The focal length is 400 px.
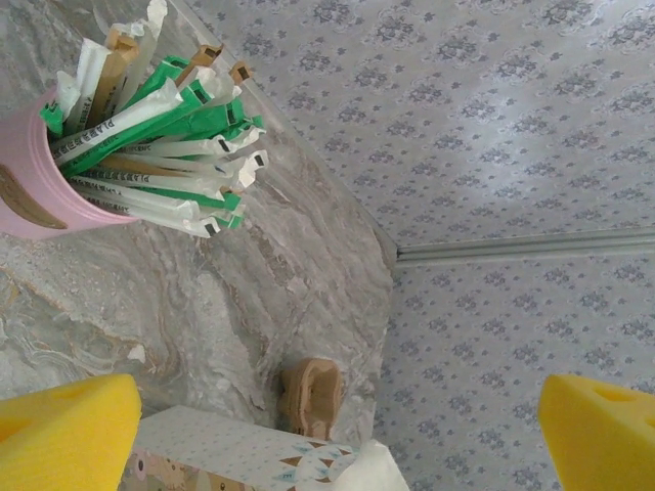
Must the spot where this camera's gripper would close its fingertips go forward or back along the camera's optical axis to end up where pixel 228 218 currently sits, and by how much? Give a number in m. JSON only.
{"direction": "forward", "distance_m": 0.186}

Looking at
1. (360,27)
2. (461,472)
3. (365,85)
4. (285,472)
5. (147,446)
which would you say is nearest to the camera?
(285,472)

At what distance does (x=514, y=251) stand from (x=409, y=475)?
54.8 centimetres

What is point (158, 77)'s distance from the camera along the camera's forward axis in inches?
9.20

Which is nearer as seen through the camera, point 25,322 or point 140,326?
point 25,322

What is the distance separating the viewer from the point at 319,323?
72.4 cm

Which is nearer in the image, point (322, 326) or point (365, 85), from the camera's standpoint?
point (365, 85)

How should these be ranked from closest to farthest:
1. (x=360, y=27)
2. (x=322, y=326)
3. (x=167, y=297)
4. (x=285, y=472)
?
(x=285, y=472) → (x=167, y=297) → (x=360, y=27) → (x=322, y=326)

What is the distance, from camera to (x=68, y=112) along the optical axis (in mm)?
244

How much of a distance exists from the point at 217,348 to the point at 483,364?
1.984ft

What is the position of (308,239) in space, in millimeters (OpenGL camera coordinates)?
(-43, 11, -717)

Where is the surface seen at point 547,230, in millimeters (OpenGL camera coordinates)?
(474, 34, -882)

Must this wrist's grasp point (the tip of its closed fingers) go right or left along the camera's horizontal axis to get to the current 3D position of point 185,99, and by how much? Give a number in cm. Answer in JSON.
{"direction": "left", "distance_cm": 9.1}

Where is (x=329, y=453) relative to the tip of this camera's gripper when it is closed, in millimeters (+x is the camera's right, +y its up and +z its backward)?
(-4, -132, -229)

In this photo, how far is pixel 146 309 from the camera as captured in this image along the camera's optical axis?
448 mm

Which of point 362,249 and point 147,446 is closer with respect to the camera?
point 147,446

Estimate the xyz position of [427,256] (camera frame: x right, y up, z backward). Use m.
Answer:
(0.247, -0.026, -1.048)

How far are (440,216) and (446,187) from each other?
112 mm

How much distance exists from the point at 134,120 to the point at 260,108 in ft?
1.355

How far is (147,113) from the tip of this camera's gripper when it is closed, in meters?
0.224

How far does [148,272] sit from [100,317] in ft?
0.231

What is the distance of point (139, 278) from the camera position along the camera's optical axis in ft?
1.456

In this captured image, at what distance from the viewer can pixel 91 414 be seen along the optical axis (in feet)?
0.252

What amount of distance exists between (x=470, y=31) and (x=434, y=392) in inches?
28.32

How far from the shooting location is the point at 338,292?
782 mm

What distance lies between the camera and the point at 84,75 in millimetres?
242

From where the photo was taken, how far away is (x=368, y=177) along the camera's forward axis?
2.711 feet
